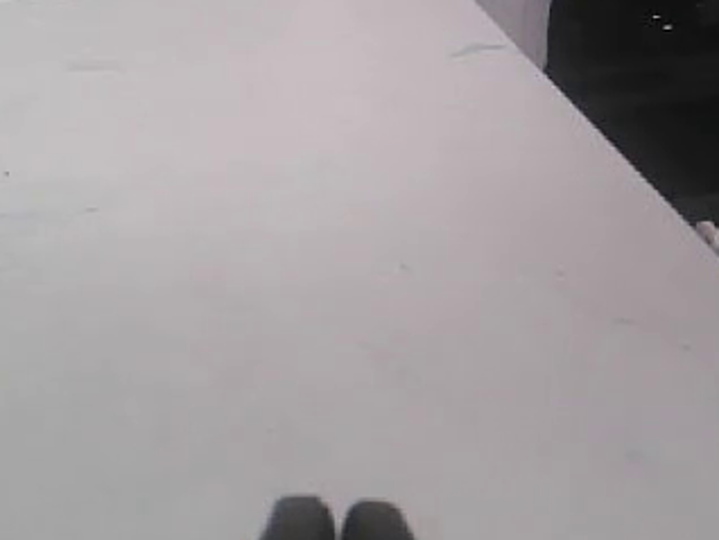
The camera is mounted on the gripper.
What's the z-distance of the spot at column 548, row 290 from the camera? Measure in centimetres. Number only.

43.7

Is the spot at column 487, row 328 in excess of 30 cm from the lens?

yes

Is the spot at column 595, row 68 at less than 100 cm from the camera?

no

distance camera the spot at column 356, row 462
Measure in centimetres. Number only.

36.1

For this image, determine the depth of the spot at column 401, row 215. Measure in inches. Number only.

19.1

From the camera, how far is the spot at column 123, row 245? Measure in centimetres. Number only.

47.3

